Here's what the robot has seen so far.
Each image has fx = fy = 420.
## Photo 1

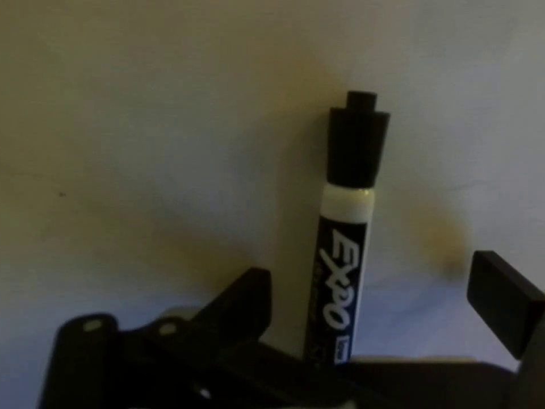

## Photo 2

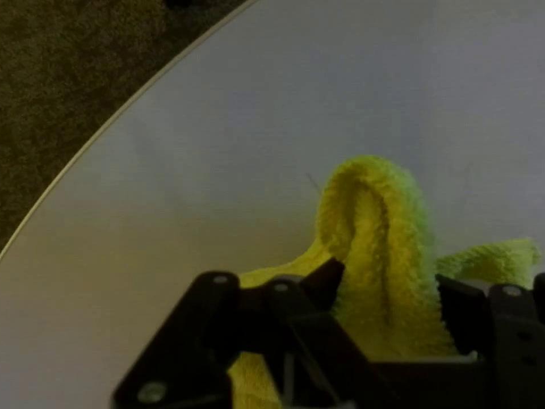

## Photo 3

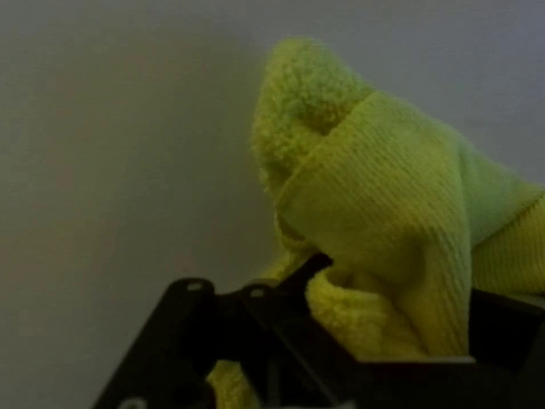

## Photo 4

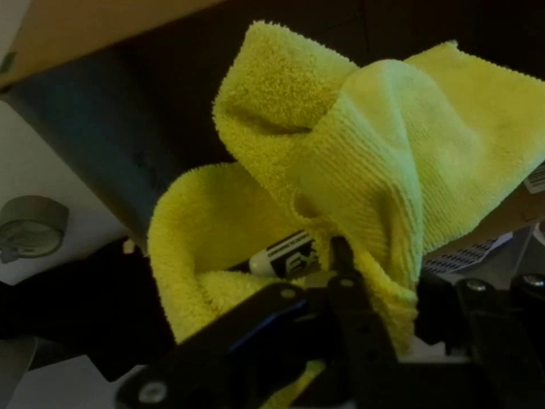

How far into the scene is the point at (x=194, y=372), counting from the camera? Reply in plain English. Maybe 8.9 cm.
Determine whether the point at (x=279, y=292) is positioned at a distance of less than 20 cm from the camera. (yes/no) yes
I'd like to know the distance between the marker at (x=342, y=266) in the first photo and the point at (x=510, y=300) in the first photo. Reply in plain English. Straight line: 5.6 cm.
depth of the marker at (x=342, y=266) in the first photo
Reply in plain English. 12.8 cm or so.
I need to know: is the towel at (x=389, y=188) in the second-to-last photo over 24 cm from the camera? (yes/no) no
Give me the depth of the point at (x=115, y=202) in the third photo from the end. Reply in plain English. About 24.7 cm from the camera.
